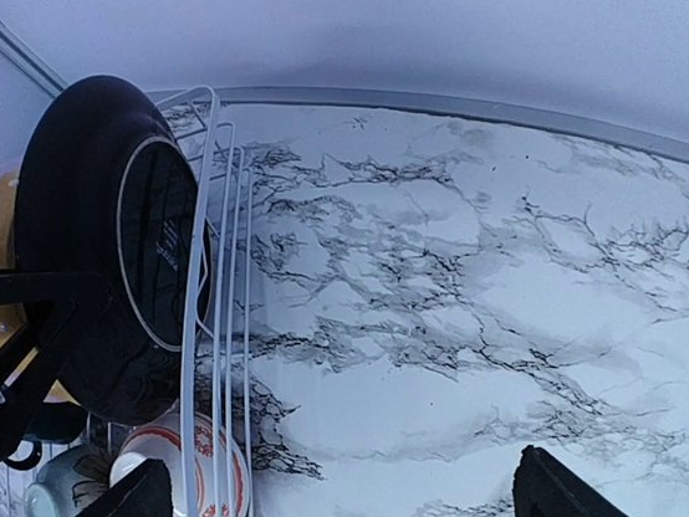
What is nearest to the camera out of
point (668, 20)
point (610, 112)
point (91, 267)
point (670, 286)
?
point (91, 267)

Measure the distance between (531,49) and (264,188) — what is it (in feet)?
0.880

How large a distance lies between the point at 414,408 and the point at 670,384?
19.2 centimetres

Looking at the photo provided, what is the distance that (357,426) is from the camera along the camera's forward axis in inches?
11.48

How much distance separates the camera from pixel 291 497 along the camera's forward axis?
283 millimetres

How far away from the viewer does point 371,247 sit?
0.340 m

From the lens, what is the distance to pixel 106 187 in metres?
0.186

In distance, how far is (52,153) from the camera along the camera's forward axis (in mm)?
162

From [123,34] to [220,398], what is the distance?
1.423 ft

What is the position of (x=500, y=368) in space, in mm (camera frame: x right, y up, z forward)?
(109, -76, 279)

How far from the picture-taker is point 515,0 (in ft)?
0.857

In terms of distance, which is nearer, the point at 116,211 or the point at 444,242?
the point at 116,211

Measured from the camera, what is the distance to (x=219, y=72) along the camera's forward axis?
45.9 centimetres

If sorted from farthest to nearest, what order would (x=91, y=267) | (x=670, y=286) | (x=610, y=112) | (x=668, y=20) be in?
(x=610, y=112)
(x=670, y=286)
(x=668, y=20)
(x=91, y=267)

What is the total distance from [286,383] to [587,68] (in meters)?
0.353

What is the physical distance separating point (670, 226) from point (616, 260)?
6.2cm

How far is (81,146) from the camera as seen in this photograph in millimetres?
178

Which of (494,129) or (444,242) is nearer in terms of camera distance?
(444,242)

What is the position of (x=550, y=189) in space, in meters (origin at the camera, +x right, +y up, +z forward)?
(0.166, 0.056, 0.316)

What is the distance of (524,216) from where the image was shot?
314mm

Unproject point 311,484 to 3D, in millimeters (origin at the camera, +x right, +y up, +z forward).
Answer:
(-24, -165, 284)

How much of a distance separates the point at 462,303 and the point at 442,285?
0.021 metres

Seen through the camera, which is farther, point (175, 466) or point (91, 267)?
point (175, 466)
